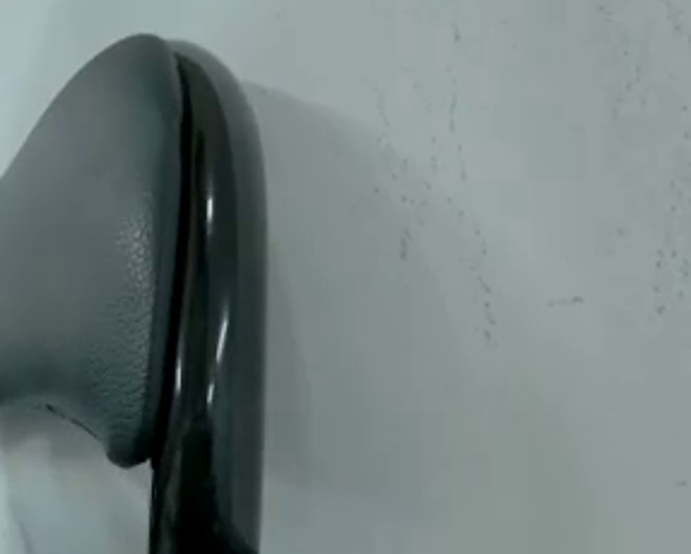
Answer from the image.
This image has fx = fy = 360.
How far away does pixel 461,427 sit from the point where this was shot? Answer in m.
Approximately 0.134 m.

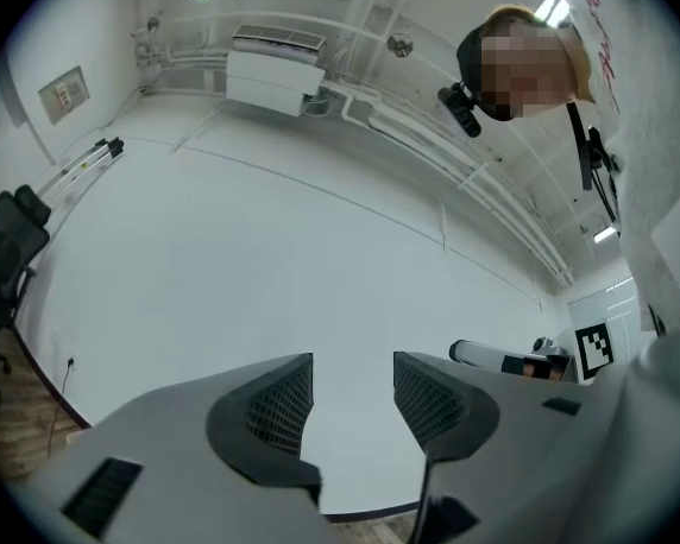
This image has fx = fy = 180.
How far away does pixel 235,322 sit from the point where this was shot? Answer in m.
Approximately 0.848 m.

